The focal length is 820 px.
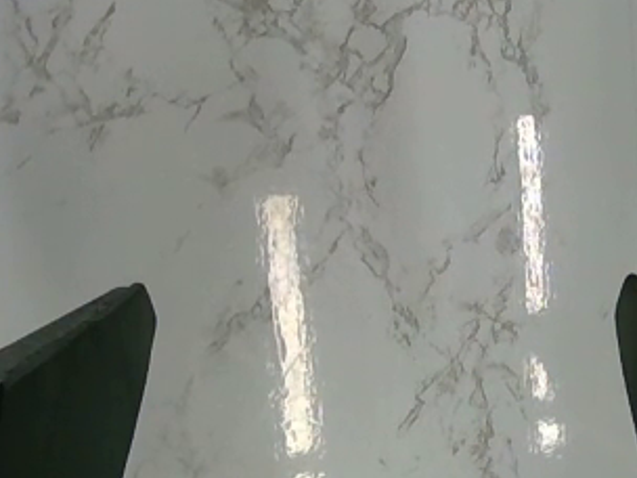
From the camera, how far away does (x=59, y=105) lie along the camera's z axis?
0.301m

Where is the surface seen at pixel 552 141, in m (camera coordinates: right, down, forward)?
(0.109, -0.045, 0.373)

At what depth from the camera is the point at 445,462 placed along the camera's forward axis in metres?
0.367

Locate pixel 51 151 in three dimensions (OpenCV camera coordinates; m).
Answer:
(-0.095, -0.032, 0.302)

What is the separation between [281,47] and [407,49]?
0.056 m

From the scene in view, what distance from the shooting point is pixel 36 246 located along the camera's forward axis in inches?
11.94

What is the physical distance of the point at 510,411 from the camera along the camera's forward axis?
377 mm

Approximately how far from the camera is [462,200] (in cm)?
36.0

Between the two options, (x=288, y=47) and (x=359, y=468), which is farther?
(x=359, y=468)

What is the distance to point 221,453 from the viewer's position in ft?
1.090

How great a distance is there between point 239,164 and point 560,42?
162mm

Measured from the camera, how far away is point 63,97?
0.990 feet

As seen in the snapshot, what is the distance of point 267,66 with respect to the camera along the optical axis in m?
0.326

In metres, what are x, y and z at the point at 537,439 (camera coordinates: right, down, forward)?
(0.103, 0.094, 0.383)

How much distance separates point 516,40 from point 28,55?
0.205m

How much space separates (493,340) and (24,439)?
293mm

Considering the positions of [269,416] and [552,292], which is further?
[552,292]

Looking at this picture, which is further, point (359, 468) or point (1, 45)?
point (359, 468)

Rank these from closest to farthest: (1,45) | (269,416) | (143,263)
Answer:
1. (1,45)
2. (143,263)
3. (269,416)

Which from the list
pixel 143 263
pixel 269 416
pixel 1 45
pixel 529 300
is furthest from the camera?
pixel 529 300

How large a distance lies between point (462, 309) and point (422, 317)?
0.065 feet

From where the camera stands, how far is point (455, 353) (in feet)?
1.197

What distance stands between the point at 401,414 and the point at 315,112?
135 millimetres
